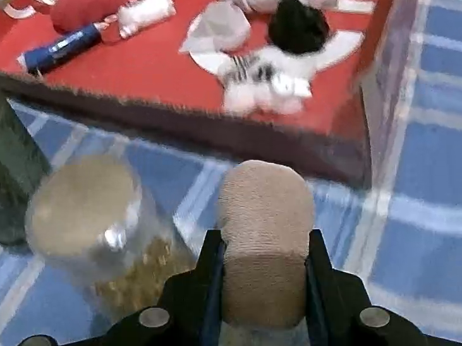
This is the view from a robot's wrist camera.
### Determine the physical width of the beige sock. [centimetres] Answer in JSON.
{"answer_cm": 2.2}

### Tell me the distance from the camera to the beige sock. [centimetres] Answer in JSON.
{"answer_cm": 11.0}

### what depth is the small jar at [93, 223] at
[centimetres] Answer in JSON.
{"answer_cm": 9.7}

